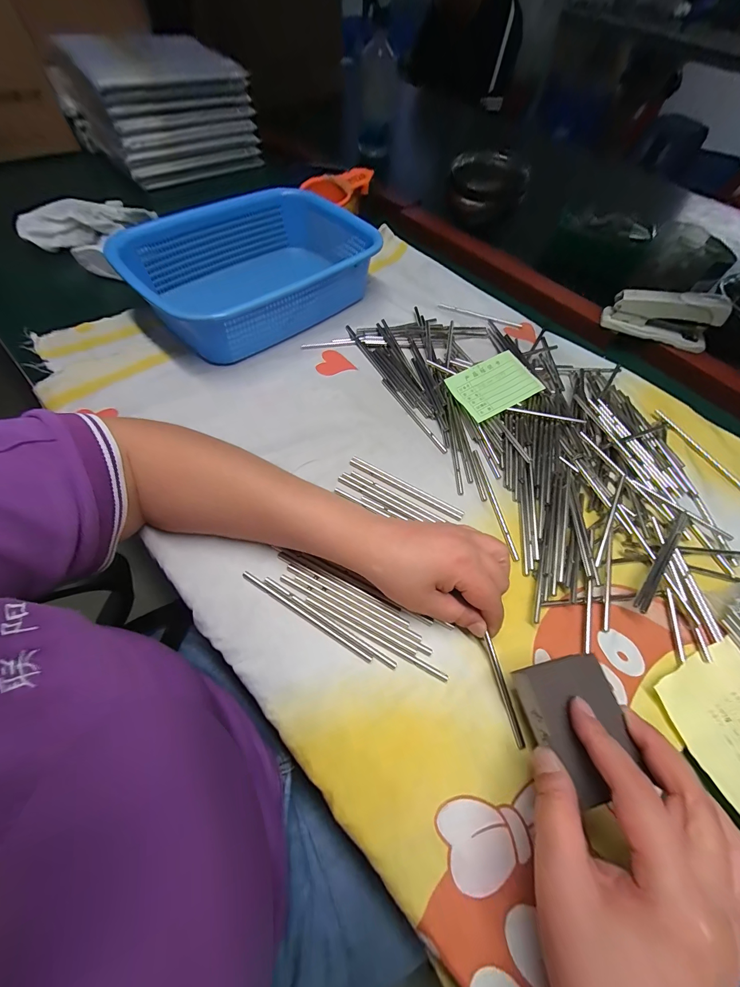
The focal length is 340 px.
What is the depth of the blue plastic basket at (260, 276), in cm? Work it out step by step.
Edges: (150, 308), (374, 227)
Physical size ≈ 30.5 cm
Size in pixels = √((374 − 150)² + (308 − 227)²) = 238 px
Distance = focal length × physical size ÷ size in pixels = 340 × 30.5 ÷ 238 = 43.6 cm
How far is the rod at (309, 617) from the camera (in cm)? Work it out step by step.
Edges: (246, 571), (373, 657)
Physical size ≈ 11.9 cm
Size in pixels = √((373 − 246)² + (657 − 571)²) = 153 px
Distance = focal length × physical size ÷ size in pixels = 340 × 11.9 ÷ 153 = 26.4 cm
